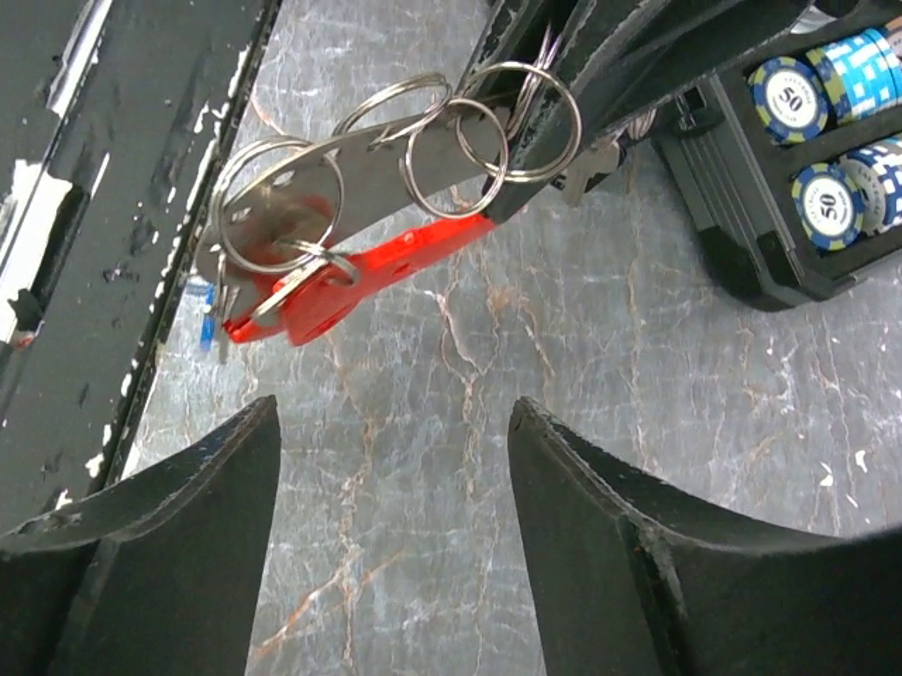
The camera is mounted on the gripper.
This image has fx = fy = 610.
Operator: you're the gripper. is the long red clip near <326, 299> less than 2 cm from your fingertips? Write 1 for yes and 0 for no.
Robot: 0
